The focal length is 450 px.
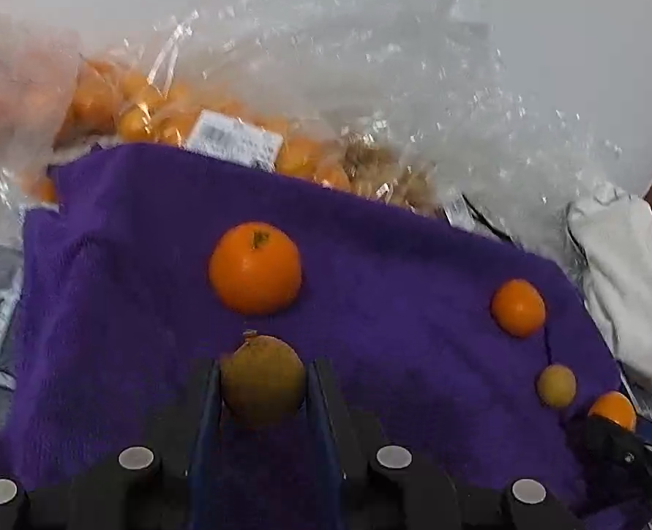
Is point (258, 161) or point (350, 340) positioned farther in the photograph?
point (258, 161)

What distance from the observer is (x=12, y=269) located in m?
0.161

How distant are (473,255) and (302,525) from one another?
0.714ft

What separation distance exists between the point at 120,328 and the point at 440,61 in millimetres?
336

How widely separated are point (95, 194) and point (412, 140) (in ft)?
0.821

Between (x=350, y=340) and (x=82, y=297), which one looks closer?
(x=82, y=297)

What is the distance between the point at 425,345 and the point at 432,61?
0.244m

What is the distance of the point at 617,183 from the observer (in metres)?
0.548

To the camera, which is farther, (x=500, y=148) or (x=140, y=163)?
(x=500, y=148)

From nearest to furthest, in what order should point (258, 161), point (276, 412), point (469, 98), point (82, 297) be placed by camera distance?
point (276, 412), point (82, 297), point (258, 161), point (469, 98)

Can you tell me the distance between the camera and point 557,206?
42.7 cm

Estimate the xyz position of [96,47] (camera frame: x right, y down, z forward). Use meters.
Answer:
(-0.172, -0.169, 0.284)

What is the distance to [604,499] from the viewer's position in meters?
0.201

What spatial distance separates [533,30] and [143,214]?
0.410 meters

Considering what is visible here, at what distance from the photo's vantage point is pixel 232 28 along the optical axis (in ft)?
0.935

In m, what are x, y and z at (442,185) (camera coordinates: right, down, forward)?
(0.090, -0.060, 0.333)

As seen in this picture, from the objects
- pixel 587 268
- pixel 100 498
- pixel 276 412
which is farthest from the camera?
pixel 587 268

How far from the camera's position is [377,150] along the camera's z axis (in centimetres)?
34.2

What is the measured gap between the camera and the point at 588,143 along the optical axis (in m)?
0.376

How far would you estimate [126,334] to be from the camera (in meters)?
0.147

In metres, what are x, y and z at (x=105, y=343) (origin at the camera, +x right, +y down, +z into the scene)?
(-0.073, 0.027, 0.136)

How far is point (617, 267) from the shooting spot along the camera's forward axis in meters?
0.362

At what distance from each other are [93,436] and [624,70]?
2.003ft
